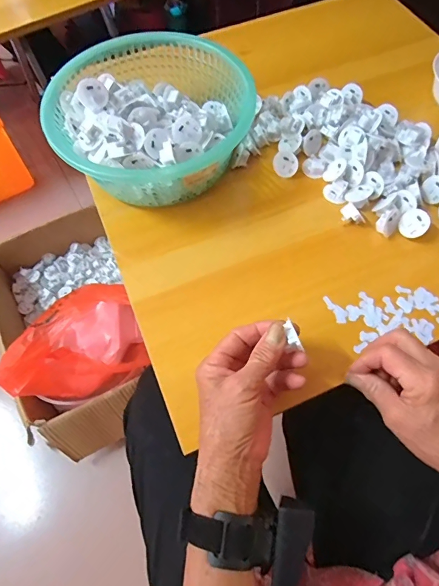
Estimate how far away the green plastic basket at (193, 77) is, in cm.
48.3
